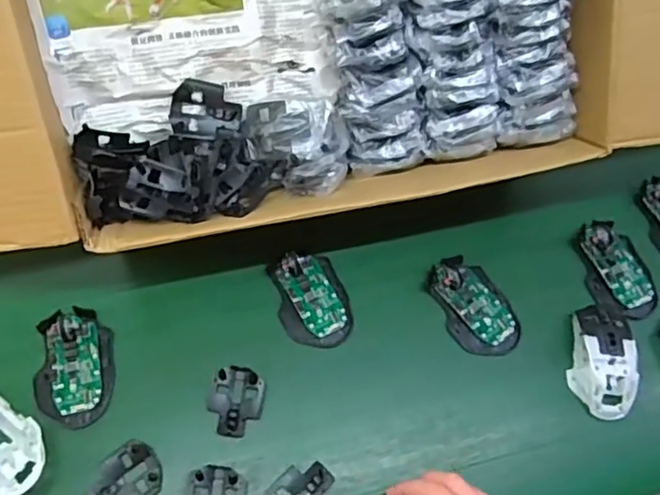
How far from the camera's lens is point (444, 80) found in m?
0.586

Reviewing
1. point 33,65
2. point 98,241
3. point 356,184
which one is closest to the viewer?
point 33,65

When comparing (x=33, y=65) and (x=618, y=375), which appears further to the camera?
(x=618, y=375)

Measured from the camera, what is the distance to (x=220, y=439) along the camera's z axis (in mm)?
591

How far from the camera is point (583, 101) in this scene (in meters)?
0.608

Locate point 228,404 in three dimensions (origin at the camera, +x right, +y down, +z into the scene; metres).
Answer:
(-0.099, 0.154, 0.600)

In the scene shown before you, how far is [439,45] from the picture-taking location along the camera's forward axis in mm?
575

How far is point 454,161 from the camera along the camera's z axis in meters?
0.620

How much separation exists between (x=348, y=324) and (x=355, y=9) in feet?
1.011

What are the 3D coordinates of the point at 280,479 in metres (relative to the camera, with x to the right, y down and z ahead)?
(-0.046, 0.216, 0.569)

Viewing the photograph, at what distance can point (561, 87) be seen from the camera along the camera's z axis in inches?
23.42

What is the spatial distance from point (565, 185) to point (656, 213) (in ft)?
0.392

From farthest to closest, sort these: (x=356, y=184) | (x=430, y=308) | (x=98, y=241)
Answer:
(x=430, y=308) > (x=356, y=184) > (x=98, y=241)

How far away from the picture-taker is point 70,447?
58.0 centimetres

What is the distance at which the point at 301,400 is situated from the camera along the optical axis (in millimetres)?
610

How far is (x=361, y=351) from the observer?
2.081ft

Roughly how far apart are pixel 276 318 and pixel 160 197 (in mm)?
182

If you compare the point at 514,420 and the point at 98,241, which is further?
the point at 514,420

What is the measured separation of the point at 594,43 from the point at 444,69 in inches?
5.66

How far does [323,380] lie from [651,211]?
43.5cm

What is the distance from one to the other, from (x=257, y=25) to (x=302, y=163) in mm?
137

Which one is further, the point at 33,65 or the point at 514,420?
the point at 514,420

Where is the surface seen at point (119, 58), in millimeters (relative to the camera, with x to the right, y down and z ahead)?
(-190, -170, 551)
